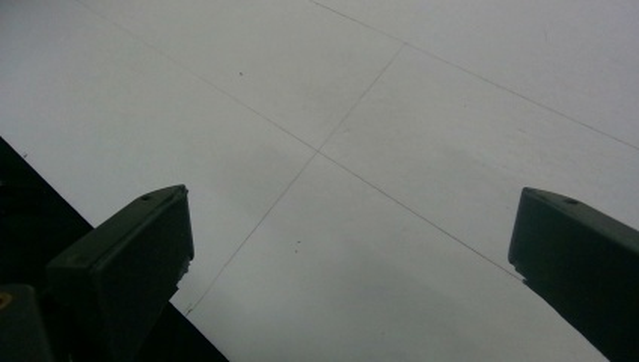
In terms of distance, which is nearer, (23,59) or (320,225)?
(320,225)

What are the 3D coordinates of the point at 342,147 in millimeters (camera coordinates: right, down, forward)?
(14, -19, 187)

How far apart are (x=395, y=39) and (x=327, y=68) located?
4.8 centimetres

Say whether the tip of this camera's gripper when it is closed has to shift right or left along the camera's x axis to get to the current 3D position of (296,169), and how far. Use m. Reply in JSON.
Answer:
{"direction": "left", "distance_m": 0.022}

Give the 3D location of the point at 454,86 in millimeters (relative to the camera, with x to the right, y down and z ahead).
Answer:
(80, -56, 194)

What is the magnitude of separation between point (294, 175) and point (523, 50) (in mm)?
159

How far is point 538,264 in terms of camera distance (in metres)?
0.086

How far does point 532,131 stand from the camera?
178 mm

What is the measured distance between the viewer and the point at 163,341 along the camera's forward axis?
157mm

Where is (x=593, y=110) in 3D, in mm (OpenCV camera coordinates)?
(151, -38, 179)

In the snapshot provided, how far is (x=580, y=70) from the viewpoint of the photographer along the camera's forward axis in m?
0.189

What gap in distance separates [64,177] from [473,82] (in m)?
0.255

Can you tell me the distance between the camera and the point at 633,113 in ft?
0.576

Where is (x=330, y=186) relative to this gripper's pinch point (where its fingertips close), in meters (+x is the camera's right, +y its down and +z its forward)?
(-0.002, -0.003, 0.067)

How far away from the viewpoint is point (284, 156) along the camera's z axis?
18.9cm

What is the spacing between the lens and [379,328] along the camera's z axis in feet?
0.496

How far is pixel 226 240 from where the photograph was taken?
174 mm

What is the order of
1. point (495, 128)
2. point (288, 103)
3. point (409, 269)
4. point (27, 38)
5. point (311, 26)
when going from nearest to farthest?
point (409, 269) < point (495, 128) < point (288, 103) < point (311, 26) < point (27, 38)

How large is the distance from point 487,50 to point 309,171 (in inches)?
5.26

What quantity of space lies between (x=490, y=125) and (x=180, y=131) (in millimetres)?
183

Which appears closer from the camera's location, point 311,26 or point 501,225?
point 501,225

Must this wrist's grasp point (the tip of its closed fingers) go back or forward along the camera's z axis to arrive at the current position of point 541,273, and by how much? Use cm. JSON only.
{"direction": "back", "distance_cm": 2.7}

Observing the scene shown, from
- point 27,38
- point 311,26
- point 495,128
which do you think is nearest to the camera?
point 495,128

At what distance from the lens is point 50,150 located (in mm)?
208

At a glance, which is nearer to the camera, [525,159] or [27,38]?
[525,159]

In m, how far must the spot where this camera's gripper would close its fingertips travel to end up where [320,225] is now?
0.062

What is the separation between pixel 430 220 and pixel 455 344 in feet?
0.187
